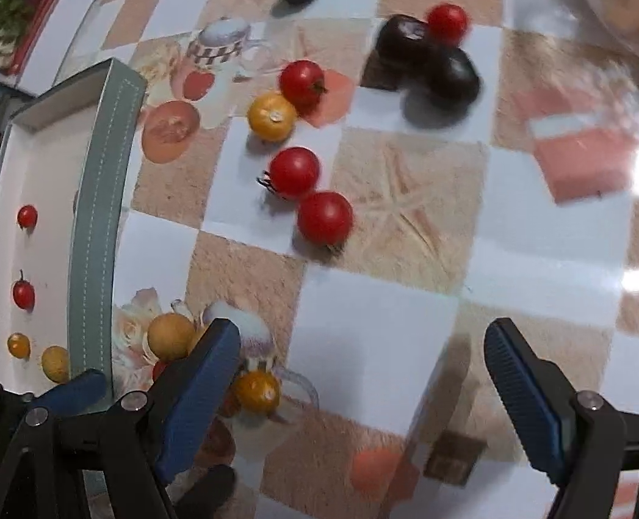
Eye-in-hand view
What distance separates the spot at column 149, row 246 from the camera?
204 mm
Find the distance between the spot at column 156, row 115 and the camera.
213 mm
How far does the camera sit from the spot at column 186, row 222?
193 mm
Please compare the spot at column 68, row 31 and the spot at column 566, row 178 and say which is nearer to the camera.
The spot at column 566, row 178
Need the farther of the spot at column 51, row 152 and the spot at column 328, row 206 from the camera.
The spot at column 51, row 152
